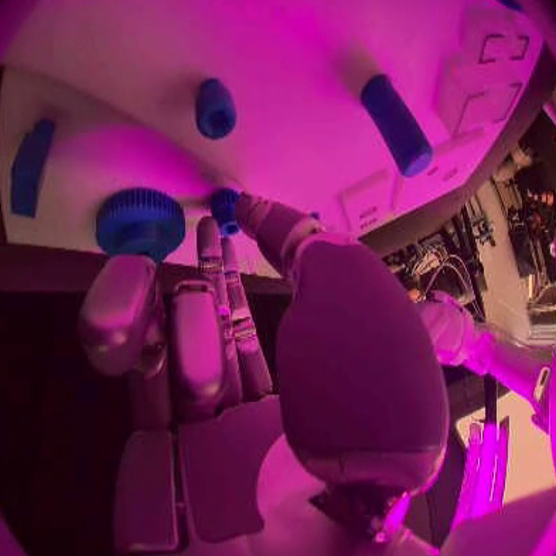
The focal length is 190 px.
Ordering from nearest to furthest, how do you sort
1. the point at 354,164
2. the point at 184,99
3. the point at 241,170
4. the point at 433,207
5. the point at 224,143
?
1. the point at 184,99
2. the point at 224,143
3. the point at 241,170
4. the point at 354,164
5. the point at 433,207

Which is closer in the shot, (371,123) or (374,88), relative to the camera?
(374,88)

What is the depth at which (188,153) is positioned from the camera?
0.263ft

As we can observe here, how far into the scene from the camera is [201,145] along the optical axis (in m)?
0.075

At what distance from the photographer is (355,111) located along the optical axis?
7.8 cm

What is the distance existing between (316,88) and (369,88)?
2.5cm

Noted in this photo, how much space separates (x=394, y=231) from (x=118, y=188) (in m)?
0.427

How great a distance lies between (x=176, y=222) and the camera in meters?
0.109

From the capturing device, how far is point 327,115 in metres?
0.079

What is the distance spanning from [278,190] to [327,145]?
0.145ft

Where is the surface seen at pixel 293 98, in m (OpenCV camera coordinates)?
(0.007, -0.061, 0.067)

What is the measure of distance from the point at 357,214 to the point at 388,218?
10.3 centimetres

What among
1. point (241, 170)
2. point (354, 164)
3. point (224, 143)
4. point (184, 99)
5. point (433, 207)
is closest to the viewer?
point (184, 99)

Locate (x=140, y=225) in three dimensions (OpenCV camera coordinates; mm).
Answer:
(-79, -25, 92)

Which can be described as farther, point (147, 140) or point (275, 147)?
point (275, 147)

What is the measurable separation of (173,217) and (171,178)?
2.1 cm

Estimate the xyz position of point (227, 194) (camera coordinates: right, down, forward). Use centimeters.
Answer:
(-3.2, -4.3, 11.5)

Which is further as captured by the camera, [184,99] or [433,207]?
[433,207]

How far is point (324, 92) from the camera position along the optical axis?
0.067 meters

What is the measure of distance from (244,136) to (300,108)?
28 millimetres

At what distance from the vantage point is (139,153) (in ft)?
0.219

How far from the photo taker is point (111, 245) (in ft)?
0.310

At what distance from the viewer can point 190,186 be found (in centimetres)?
10.0
